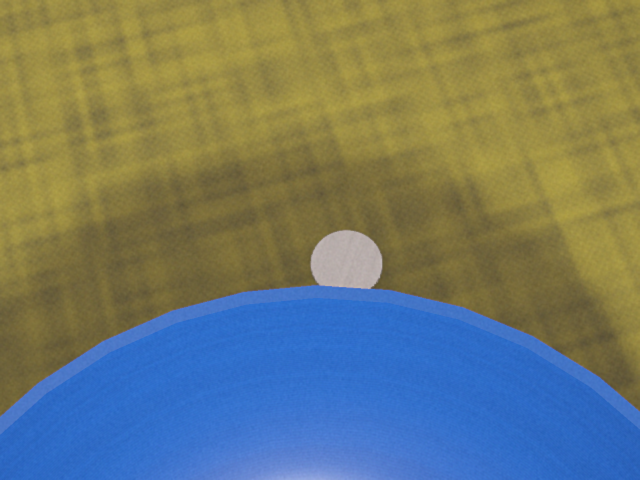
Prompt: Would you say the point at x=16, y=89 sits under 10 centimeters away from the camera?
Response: nope

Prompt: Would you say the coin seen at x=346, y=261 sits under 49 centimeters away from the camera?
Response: yep

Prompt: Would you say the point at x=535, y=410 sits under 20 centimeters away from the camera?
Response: nope

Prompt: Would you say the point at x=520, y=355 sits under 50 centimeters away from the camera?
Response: yep

